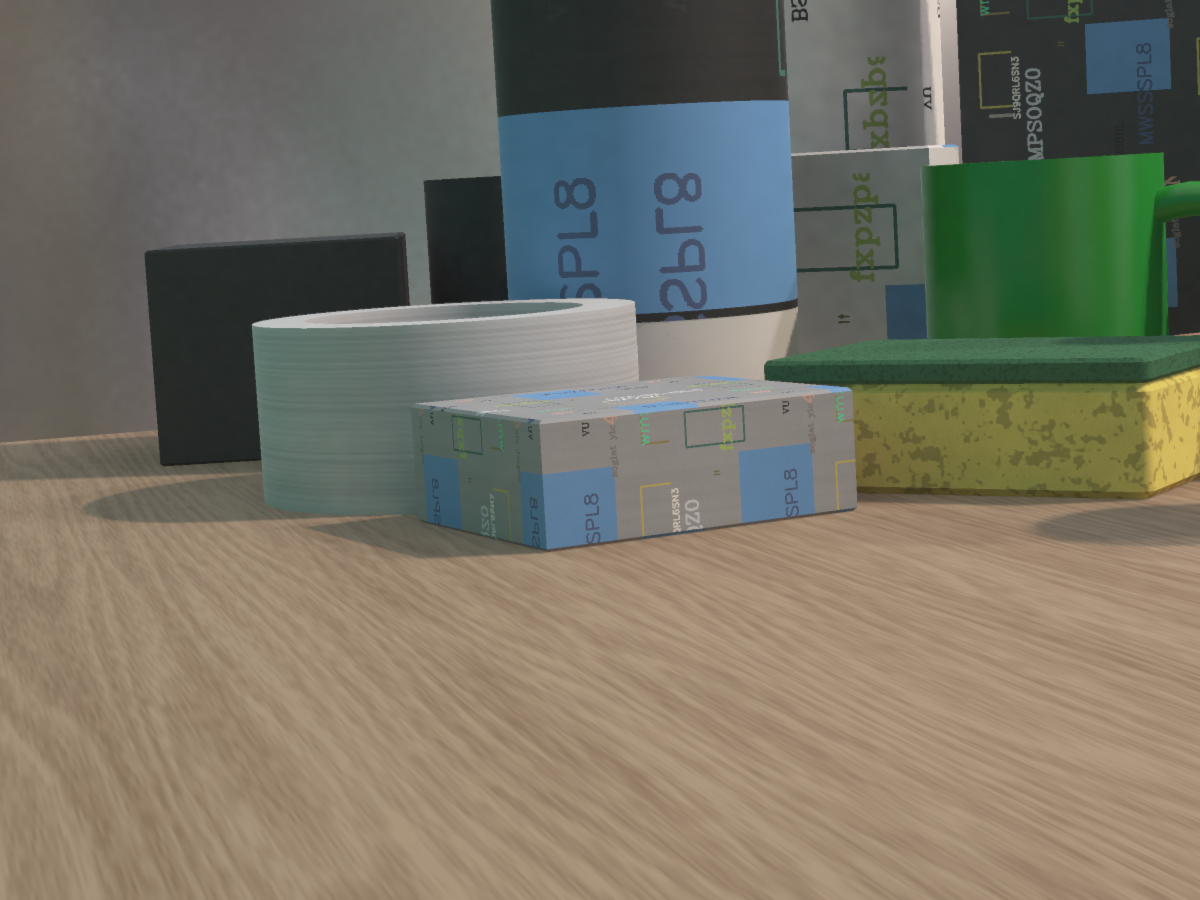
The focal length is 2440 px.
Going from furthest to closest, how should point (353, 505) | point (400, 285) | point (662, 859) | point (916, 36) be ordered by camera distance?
point (916, 36) → point (400, 285) → point (353, 505) → point (662, 859)

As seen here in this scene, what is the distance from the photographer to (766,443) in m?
0.568

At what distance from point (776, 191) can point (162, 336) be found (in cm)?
19.7

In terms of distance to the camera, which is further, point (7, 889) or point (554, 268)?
point (554, 268)

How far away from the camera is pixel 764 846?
29.7cm

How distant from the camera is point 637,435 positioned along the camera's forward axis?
0.551m

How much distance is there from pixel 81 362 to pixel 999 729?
409.3 cm

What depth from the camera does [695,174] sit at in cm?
70.1

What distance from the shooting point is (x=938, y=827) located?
0.301 m

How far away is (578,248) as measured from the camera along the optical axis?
0.707 m

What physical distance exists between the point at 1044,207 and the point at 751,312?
89 mm

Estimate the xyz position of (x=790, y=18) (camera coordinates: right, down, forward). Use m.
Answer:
(0.067, -0.152, 0.860)

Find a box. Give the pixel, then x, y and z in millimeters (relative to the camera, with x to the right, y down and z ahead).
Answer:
(634, 459), at (8, 2, 551)

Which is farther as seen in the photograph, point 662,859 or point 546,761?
point 546,761

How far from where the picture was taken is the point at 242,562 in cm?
55.4

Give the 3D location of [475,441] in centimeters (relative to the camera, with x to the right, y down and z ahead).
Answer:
(-2.9, -0.2, 56.9)

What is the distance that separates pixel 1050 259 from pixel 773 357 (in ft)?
0.281

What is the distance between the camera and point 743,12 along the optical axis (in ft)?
2.315
